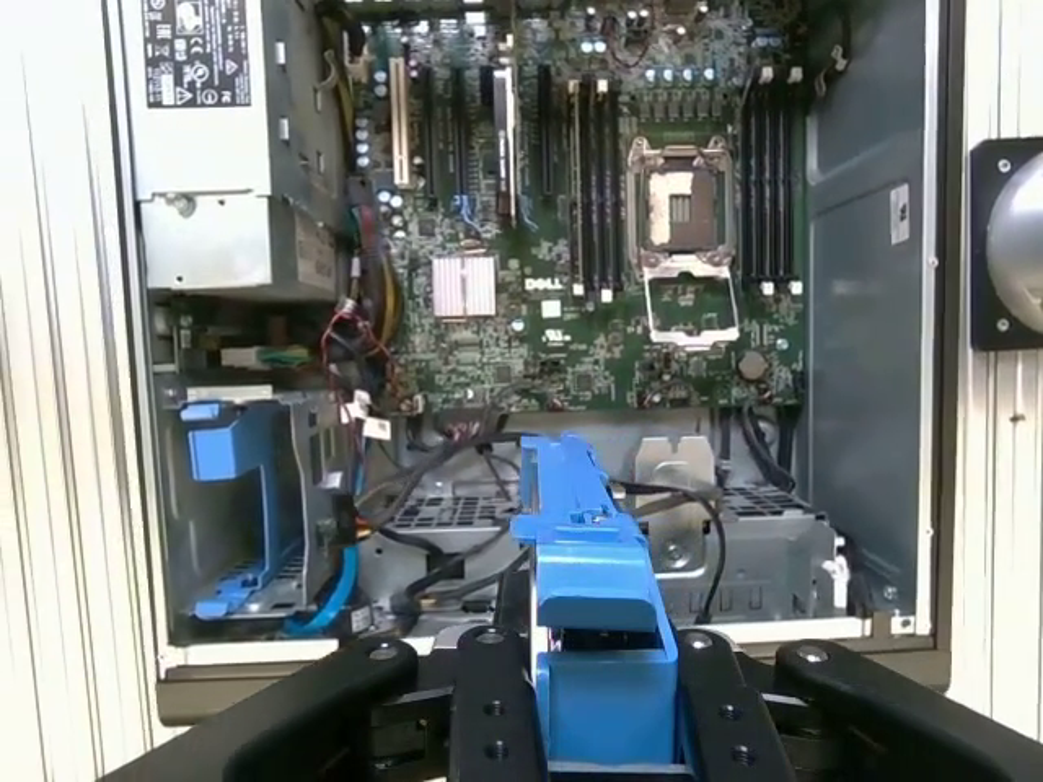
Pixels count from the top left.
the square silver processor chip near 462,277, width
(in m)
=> 0.045 m
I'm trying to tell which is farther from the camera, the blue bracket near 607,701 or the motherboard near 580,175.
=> The motherboard
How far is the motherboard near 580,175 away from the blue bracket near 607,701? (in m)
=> 0.422 m
